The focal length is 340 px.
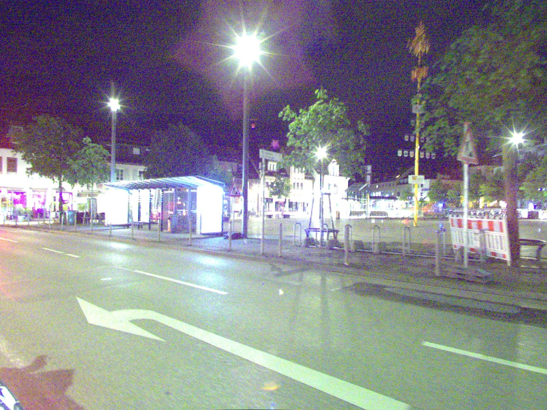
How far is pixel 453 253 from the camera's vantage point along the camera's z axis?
9.93m

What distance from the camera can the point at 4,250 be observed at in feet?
35.7

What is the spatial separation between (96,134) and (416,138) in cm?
3518

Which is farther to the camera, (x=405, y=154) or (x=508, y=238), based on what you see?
(x=405, y=154)

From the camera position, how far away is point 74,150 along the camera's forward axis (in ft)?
83.8

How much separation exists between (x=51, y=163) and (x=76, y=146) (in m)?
2.14

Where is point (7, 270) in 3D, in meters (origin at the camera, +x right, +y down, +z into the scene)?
(-6.04, 1.45, 7.42)

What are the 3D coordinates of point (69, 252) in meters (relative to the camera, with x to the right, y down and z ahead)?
(-6.51, 1.47, 10.55)

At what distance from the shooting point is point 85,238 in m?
15.4

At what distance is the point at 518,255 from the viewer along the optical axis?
28.1 ft

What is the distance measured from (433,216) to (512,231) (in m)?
35.8

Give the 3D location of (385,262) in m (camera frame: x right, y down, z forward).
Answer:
(2.76, 1.39, 8.58)

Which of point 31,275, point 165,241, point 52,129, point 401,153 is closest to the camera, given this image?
point 31,275

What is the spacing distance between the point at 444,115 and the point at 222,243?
26.9 feet

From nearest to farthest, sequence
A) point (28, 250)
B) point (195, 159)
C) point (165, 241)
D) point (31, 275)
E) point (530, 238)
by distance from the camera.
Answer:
point (31, 275) < point (530, 238) < point (28, 250) < point (165, 241) < point (195, 159)

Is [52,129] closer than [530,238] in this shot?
No

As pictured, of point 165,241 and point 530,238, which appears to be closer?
point 530,238

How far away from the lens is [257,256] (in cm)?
950

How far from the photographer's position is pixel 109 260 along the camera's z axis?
8904 mm

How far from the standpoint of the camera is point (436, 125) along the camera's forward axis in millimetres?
9387

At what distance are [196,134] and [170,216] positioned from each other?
793 inches

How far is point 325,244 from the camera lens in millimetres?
11734

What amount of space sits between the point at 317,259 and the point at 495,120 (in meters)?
5.34
